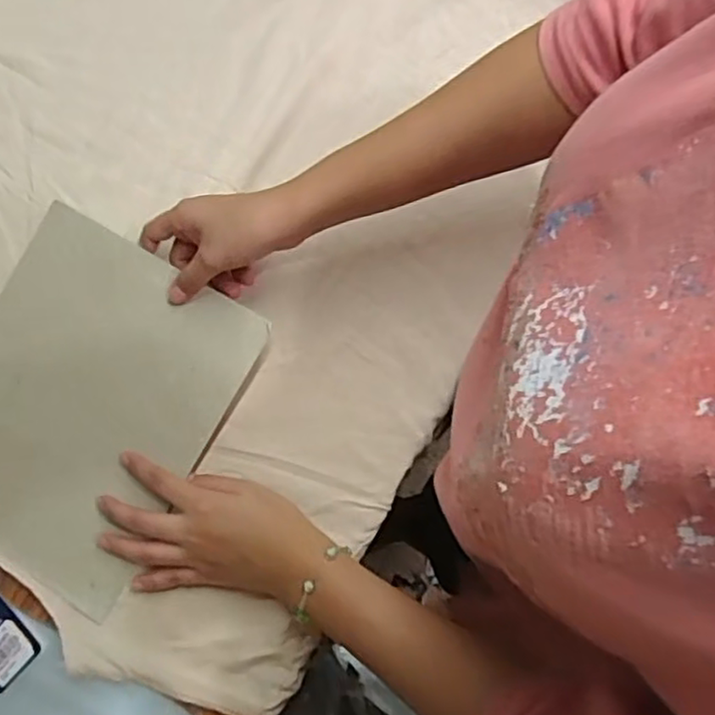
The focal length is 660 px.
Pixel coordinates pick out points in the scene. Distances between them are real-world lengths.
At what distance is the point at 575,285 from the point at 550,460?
3.12 inches

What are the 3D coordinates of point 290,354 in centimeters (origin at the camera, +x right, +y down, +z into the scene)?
(-5.7, -0.2, 52.3)

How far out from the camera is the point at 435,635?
1.302 ft

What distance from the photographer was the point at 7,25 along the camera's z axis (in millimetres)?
533

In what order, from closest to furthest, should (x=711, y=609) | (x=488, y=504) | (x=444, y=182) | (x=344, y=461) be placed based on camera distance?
(x=711, y=609), (x=488, y=504), (x=444, y=182), (x=344, y=461)

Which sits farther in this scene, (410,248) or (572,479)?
(410,248)

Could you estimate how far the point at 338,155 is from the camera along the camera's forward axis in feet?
1.43

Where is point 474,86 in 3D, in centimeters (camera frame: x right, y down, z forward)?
(6.7, -16.5, 41.5)

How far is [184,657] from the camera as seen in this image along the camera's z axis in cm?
46.3

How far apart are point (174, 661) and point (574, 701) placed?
10.33 inches

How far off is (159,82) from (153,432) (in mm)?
308

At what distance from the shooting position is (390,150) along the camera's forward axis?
426mm

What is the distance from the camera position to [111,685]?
0.45 m

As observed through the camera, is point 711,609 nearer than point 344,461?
Yes

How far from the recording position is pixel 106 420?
0.48 m

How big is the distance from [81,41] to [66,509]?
40.5 cm

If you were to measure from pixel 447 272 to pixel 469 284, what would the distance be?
0.065 ft

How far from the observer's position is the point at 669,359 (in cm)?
24.8

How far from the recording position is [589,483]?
0.25 metres

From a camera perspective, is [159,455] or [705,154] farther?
[159,455]

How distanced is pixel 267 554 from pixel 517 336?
0.759ft

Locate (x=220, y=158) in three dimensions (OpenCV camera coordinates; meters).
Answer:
(-0.118, -0.168, 0.540)

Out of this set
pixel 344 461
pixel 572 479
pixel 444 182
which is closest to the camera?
pixel 572 479
